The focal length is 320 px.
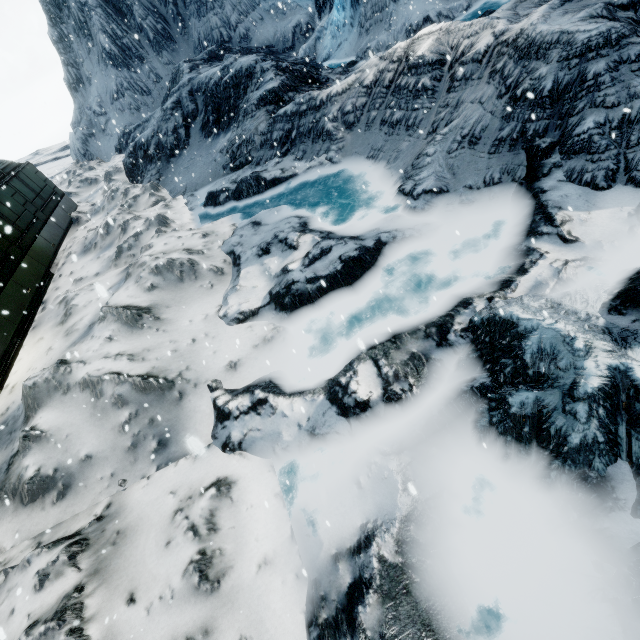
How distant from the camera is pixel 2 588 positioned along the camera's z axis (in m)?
3.99

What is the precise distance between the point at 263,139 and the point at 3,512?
1297 cm

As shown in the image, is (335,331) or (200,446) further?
(335,331)

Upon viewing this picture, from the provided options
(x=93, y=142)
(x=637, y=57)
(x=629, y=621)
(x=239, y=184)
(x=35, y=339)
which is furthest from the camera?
(x=93, y=142)

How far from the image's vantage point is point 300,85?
13.2m

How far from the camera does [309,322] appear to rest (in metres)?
6.42

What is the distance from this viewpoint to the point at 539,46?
617 cm

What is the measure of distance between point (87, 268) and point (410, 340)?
1184 cm

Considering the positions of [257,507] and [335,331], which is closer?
[257,507]

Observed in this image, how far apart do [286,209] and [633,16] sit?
320 inches

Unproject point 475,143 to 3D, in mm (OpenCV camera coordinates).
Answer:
(3280, -3723, 6750)

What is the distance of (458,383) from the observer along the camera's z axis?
438cm

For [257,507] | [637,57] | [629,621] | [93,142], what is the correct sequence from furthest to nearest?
[93,142], [637,57], [257,507], [629,621]

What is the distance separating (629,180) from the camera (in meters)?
4.98

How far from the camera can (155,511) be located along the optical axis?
4.59 meters

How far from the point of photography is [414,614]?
9.97 ft

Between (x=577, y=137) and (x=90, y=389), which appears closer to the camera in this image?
(x=577, y=137)

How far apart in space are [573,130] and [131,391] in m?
9.12

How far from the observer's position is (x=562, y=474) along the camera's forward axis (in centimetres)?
330

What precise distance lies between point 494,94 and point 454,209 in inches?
110

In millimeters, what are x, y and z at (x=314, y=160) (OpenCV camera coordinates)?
(-181, -5257, 10547)

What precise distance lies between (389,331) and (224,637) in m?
4.32

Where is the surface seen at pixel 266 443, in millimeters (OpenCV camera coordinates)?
(-828, 1912, 4953)
